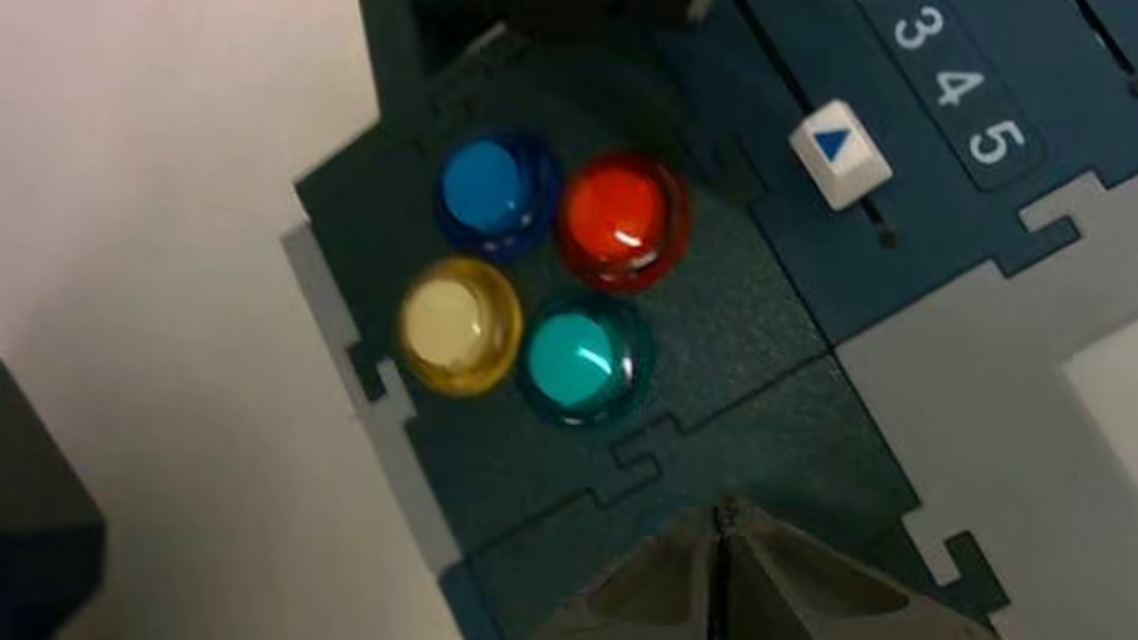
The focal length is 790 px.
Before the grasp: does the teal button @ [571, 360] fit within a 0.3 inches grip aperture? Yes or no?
No.
